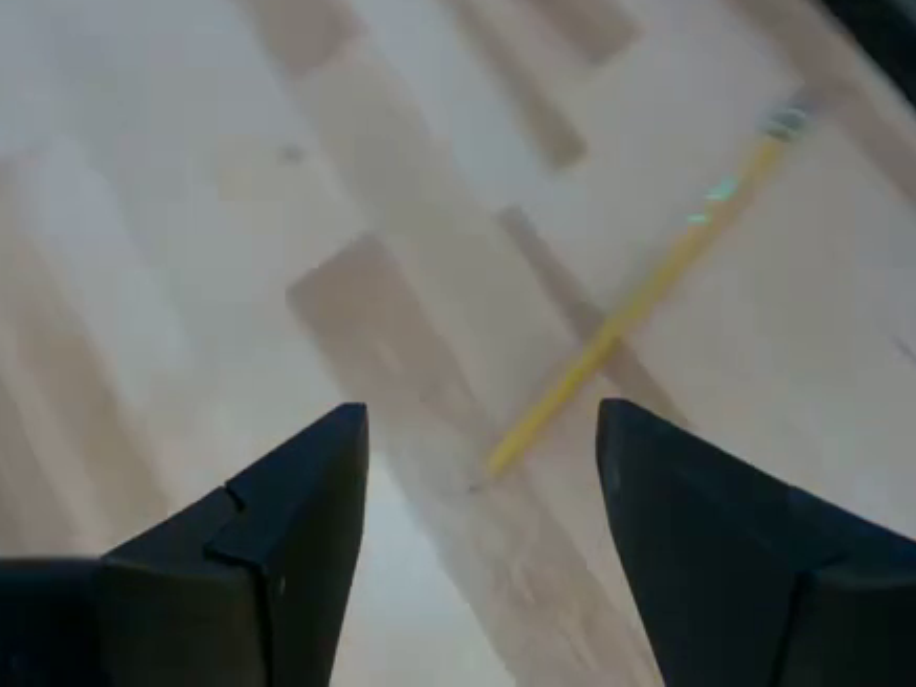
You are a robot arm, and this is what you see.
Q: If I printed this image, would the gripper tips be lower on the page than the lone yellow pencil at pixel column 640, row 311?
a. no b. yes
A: b
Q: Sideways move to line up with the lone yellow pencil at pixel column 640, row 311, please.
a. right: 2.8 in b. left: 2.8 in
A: a
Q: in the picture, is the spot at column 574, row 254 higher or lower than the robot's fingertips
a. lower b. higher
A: b
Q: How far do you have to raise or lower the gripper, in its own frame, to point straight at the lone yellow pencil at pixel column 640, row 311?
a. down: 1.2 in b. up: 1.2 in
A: a
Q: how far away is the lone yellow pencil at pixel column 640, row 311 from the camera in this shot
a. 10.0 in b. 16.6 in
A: a
